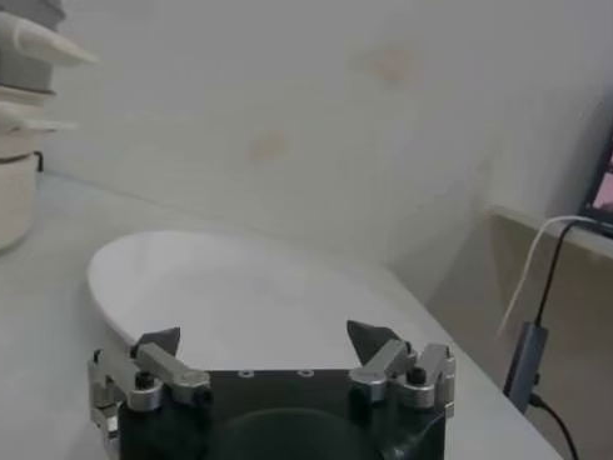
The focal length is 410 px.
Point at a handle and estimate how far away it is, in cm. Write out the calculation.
Location: (23, 38)
Endpoints: (37, 59), (47, 29)
Apparent size = √((47 - 37)² + (59 - 29)²) = 32 px
Physical size ≈ 2.4 cm
Depth = focal length · physical size / apparent size = 410 · 2.4 / 32 = 30.8 cm
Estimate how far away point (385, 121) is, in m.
0.68
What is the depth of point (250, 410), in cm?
14.1
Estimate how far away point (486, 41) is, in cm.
64.5
